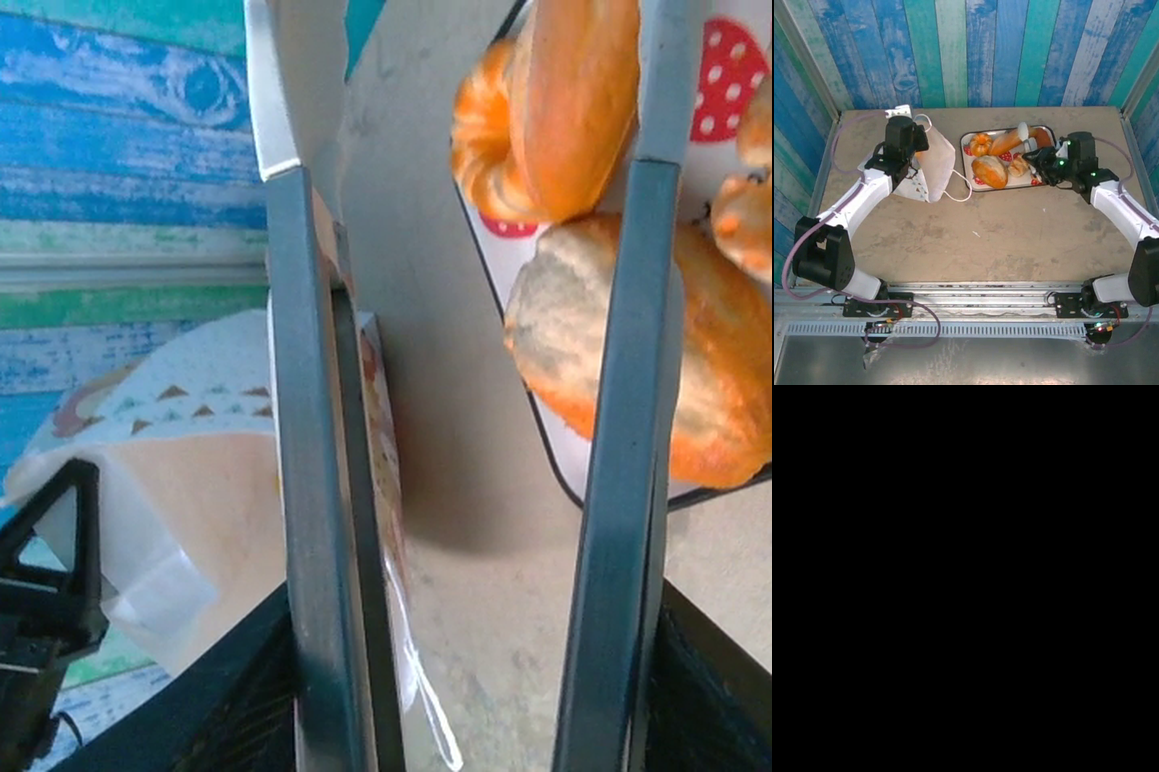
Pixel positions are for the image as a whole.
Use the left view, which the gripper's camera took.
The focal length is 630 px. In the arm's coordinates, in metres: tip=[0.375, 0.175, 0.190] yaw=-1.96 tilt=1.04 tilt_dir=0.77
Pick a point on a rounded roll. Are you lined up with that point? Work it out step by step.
Rounded roll: pixel (706, 370)
Going straight down, the gripper lands at: (474, 596)
Gap right in the picture ≈ -0.063 m (as if seen from straight overhead; perspective puts the point's pixel right of the landing spot)
Gap up in the picture ≈ 0.019 m
Picture right, in the arm's axes = (cos(yaw), sin(yaw)) = (cos(-1.96), sin(-1.96)) = (-0.379, -0.925)
Picture up, in the arm's axes = (-sin(yaw), cos(yaw)) = (0.925, -0.379)
Move = gap right × picture right + gap up × picture up = -0.063 × (-0.379, -0.925) + 0.019 × (0.925, -0.379) = (0.041, 0.051) m
Target = tip + move = (0.375, 0.175) + (0.041, 0.051) = (0.416, 0.226) m
Length of the move = √(0.041² + 0.051²) = 0.065 m
Lined up (within 0.02 m)? 0.065 ≥ 0.02, so no
